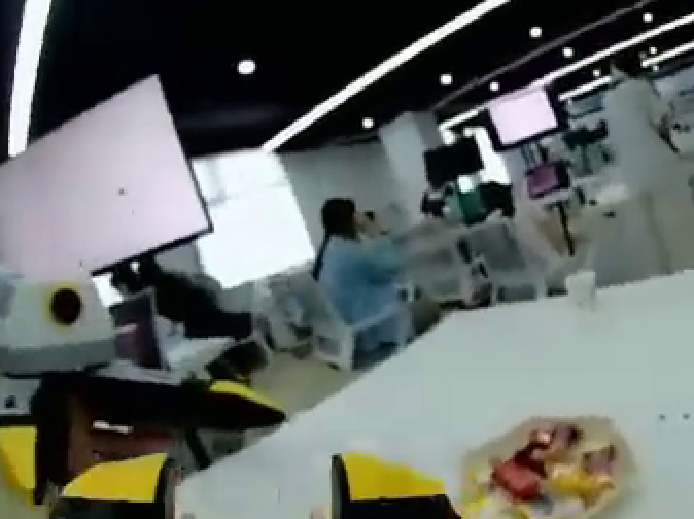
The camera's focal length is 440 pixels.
[INFO] the tray at (546,476) distance to camera (metres): 0.39
[INFO] closer to viewer the point at (42,289) vs the point at (151,365): point at (42,289)
[INFO] range the tray at (546,476) to the point at (42,289) (metres): 0.48
[INFO] the point at (423,124) camera distance (metres): 5.89
[INFO] the paper cup at (583,287) ↔ the point at (31,85) distance (metres): 2.80
